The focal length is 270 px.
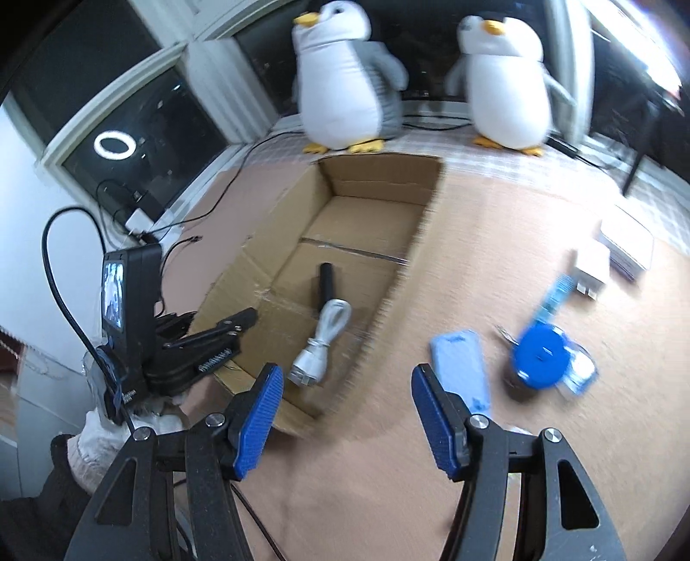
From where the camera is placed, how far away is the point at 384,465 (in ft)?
0.567

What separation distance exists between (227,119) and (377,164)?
0.534 meters

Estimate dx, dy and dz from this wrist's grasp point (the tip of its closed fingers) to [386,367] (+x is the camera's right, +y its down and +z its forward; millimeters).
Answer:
(32, 19, 82)

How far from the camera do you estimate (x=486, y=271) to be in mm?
219

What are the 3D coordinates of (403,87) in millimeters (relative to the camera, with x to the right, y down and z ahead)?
(82, -309, 291)

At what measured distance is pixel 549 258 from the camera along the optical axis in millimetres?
200

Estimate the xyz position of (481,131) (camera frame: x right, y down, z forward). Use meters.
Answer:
(0.193, -0.241, 0.289)

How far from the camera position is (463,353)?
0.627 ft

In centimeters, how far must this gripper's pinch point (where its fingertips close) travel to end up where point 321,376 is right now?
9.0

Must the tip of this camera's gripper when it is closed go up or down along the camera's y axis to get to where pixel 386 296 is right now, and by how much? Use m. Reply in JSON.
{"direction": "up", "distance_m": 0.039}

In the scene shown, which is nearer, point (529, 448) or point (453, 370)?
point (529, 448)

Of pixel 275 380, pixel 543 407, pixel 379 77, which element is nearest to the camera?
pixel 275 380

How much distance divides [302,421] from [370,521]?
100mm

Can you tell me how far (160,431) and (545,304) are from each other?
1.069ft

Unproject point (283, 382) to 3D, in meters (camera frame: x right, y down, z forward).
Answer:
(-0.056, 0.075, 0.228)

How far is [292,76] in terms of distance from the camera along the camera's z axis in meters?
0.442

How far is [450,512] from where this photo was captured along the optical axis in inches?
5.41

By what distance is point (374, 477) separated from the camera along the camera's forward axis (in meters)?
0.170

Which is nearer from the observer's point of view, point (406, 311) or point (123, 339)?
point (123, 339)

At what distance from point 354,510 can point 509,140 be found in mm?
452

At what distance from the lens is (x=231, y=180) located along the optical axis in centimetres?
50.5

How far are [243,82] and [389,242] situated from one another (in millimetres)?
582

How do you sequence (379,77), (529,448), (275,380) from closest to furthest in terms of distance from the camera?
(529,448) < (275,380) < (379,77)

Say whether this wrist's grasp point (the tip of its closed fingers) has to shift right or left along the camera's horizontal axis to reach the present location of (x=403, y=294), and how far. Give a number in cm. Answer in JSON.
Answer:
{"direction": "right", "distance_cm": 3.8}

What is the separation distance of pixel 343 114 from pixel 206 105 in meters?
0.431

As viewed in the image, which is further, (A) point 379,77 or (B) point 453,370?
(A) point 379,77

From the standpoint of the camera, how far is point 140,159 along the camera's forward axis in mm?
408
